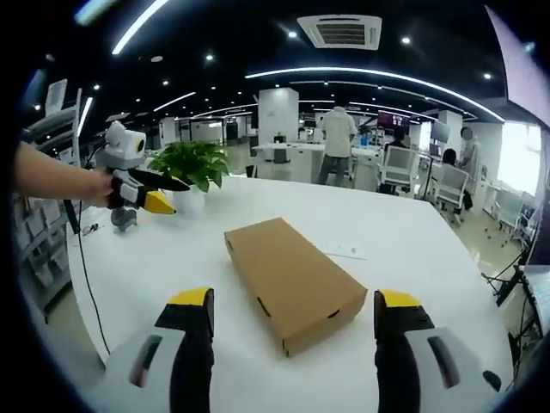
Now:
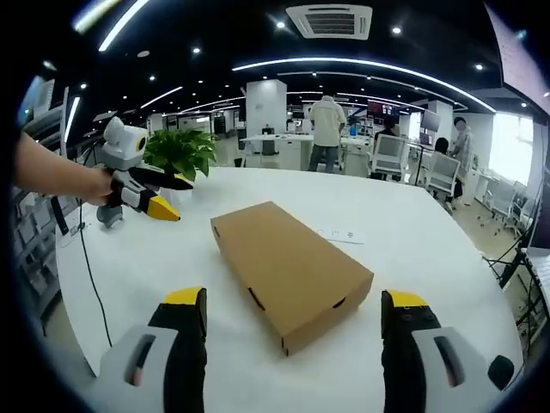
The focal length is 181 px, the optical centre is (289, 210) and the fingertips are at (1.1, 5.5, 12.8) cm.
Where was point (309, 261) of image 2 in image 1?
[311, 276]
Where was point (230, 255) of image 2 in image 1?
[242, 267]
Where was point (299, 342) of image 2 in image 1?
[300, 346]
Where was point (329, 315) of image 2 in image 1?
[326, 324]
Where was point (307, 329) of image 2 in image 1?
[305, 333]
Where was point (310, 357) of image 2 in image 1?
[310, 359]
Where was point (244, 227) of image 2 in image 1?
[254, 243]
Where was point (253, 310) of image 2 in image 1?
[261, 316]
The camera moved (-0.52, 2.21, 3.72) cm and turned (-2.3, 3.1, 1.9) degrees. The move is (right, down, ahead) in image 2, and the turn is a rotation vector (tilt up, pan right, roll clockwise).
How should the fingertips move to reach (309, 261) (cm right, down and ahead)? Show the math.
Same point in image 1: (311, 276)
Lens distortion: small
With the camera's turn undone = (311, 276) rotated by (2.3, -3.1, -1.9) degrees = (303, 267)
Parallax in x = 303 - 309 = -6 px, too small to triangulate
Depth by eye ~ 25.2 cm
Right of the camera ~ 3.0 cm
Down from the camera ~ 7.3 cm
From the fingertips = (right, down, depth) - fingertips = (3.0, 7.3, 25.2) - (1.1, 5.5, 12.8) = (1.9, 1.8, 12.4) cm
Would closing now pinch that exact spot? no
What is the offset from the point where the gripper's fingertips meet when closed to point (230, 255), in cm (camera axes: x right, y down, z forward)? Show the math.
Same point in image 1: (242, 267)
Lens distortion: small
With the camera's turn undone = (242, 267) rotated by (2.3, -3.1, -1.9) degrees = (234, 262)
Parallax in y = 262 - 255 = 7 px, too small to triangulate
Depth by eye ~ 25.9 cm
Right of the camera ~ -8.9 cm
Down from the camera ~ 6.9 cm
From the fingertips = (right, down, depth) - fingertips = (-8.9, 6.9, 25.9) - (1.1, 5.5, 12.8) = (-10.0, 1.4, 13.1) cm
Would closing now pinch that exact spot? no
